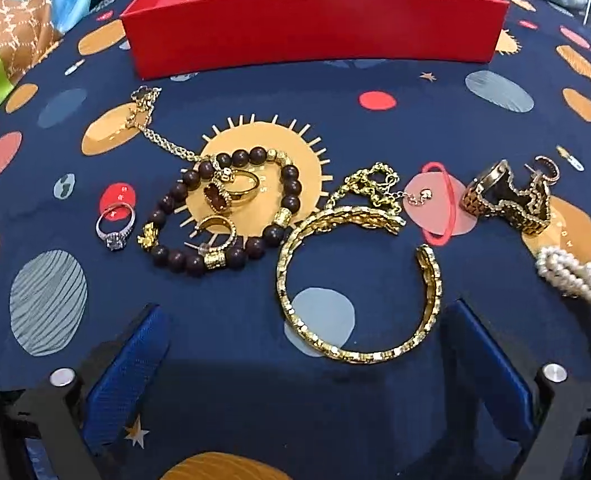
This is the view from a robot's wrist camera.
What's the depth of pixel [490, 241] in this frame? I need it in metres. Leave out the unit.
0.128
What's the z-distance of pixel [348, 43] from the camera? I need it in metres. Leave out the unit.
0.179
Not the pixel distance, the real one: how far is pixel [438, 376] from pixel [368, 66]? I need it in metres. Leave out the unit.
0.173
dist pixel [48, 272] to pixel [162, 380]? I need it in metres. Leave out the unit.
0.075
Could you tell me how far apart pixel [348, 43] and pixel [520, 34] really are? I need it in metres. Leave out the unit.
0.195
